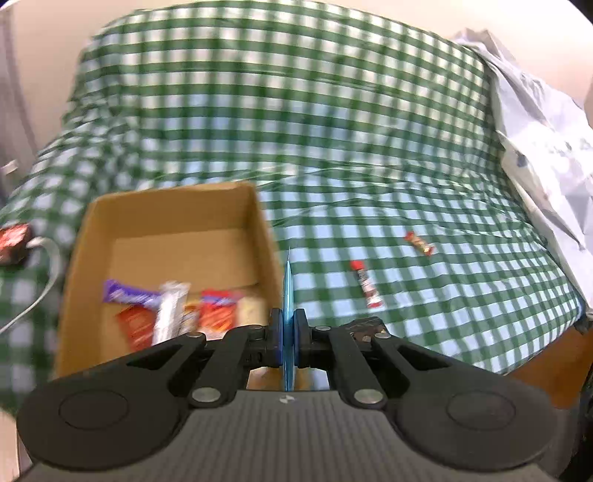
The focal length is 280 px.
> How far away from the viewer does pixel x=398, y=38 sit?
roughly 53.3 centimetres
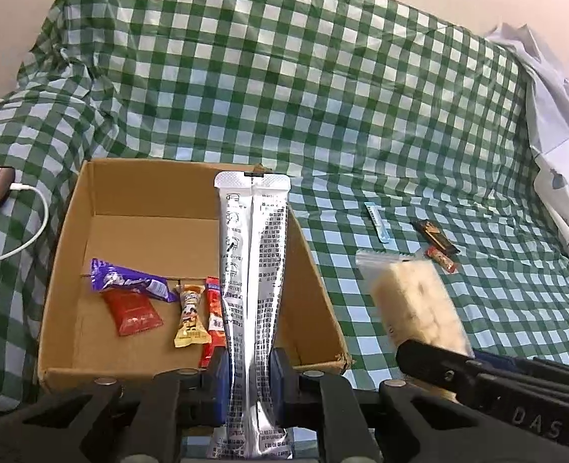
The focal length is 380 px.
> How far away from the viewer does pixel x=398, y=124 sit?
roughly 84.6 centimetres
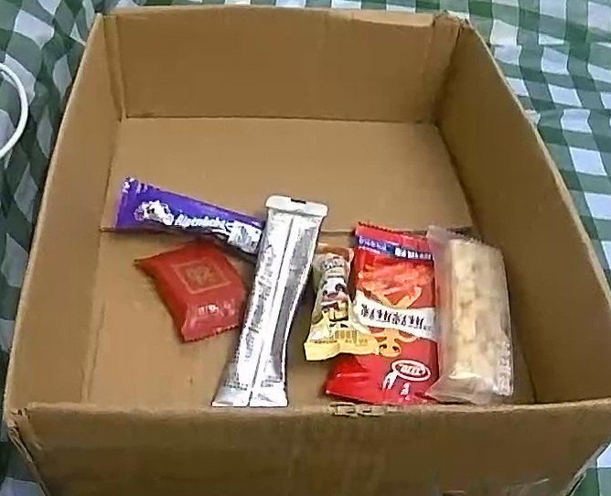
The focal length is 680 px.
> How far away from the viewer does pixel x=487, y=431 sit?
roughly 26.9 centimetres
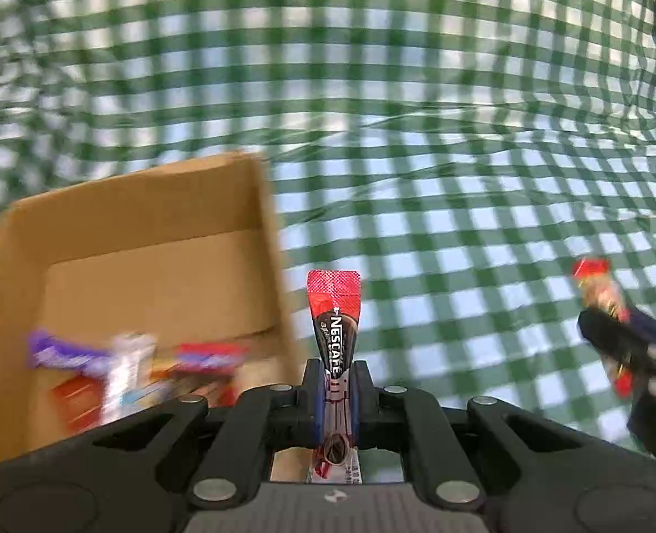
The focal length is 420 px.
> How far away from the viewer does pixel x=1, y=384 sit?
roughly 27.1 centimetres
